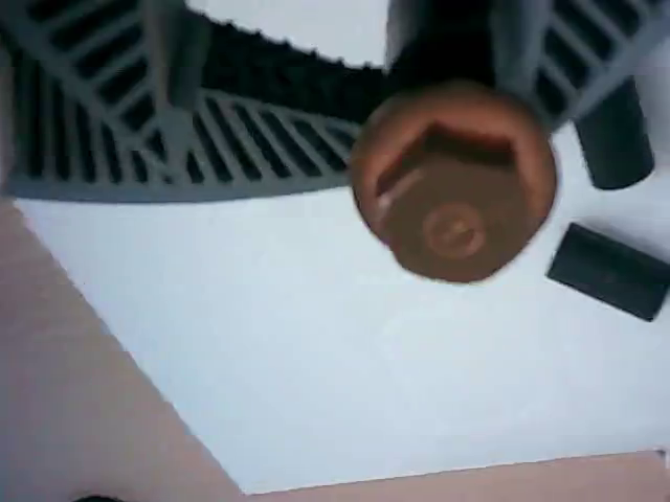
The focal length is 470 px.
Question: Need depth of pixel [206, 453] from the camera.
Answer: around 0.221 metres

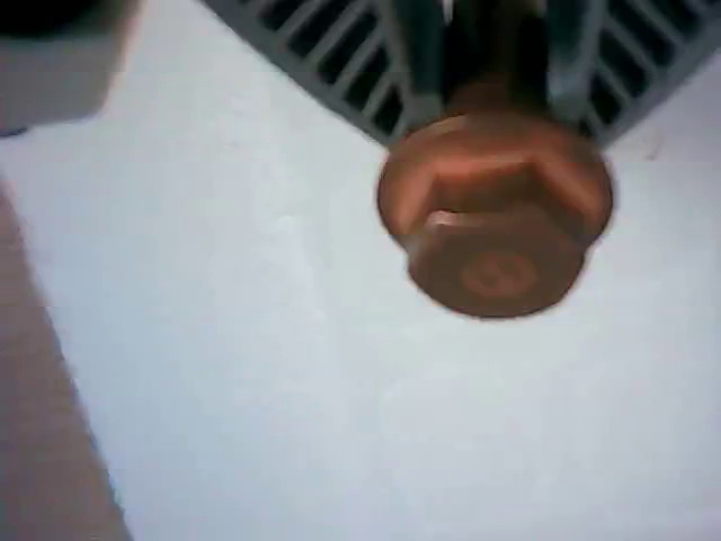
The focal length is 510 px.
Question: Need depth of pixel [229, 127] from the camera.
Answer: around 0.325 metres

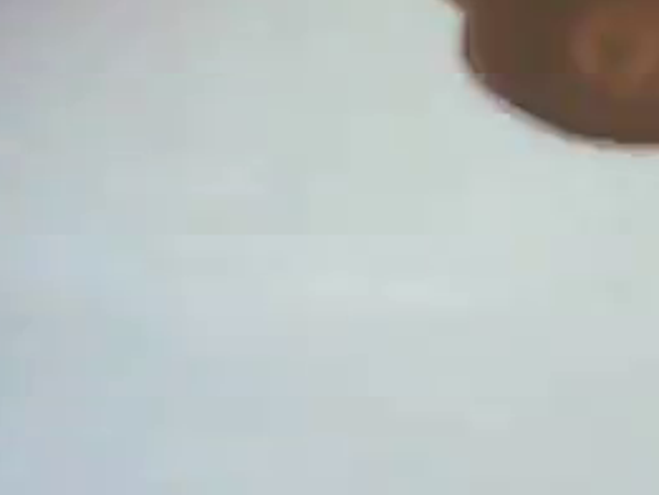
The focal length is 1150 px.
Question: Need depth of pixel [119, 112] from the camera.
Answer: around 0.162 metres

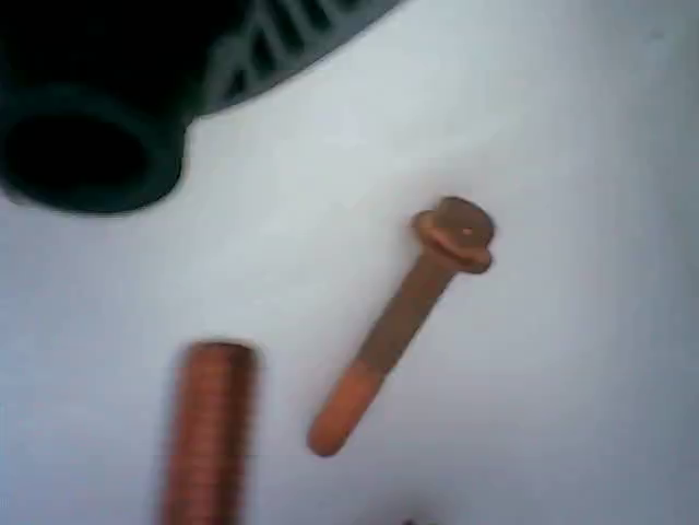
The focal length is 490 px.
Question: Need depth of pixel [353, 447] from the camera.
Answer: around 0.220 metres

